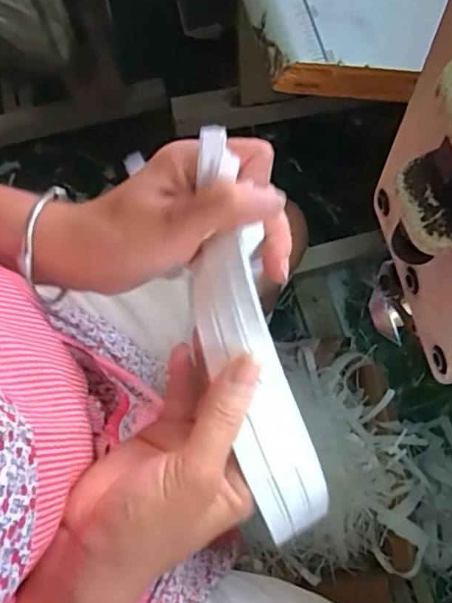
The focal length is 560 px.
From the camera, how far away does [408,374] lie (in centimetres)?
111.4

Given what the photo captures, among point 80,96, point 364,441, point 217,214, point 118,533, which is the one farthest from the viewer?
point 80,96

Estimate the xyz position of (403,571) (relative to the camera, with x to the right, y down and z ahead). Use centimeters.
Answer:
(26.0, 39.5, 78.4)

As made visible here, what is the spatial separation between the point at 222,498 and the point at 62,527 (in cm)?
7.9

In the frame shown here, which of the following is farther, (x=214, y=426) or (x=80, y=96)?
(x=80, y=96)

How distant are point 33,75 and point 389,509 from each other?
119.4 centimetres

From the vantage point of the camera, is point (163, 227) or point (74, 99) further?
point (74, 99)

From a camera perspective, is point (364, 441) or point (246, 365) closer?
point (246, 365)

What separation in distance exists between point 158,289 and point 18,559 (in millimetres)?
353

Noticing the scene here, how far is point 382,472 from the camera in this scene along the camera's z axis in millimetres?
848

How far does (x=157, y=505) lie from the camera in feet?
0.83

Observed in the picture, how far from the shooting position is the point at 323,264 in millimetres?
1119

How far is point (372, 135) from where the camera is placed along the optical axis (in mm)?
1306

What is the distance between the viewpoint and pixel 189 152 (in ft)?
1.00

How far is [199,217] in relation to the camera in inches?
11.28

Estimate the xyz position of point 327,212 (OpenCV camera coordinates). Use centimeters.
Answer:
(22.7, -19.4, 123.4)

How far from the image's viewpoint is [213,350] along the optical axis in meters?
0.29

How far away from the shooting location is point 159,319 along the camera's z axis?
0.55 meters

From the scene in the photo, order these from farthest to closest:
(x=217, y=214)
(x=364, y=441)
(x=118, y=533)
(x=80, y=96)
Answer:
(x=80, y=96), (x=364, y=441), (x=217, y=214), (x=118, y=533)

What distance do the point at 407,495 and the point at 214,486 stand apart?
0.66m

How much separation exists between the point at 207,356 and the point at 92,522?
3.84 inches

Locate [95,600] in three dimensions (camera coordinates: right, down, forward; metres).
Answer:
(-0.059, 0.136, 0.249)

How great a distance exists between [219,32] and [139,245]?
1.15 meters
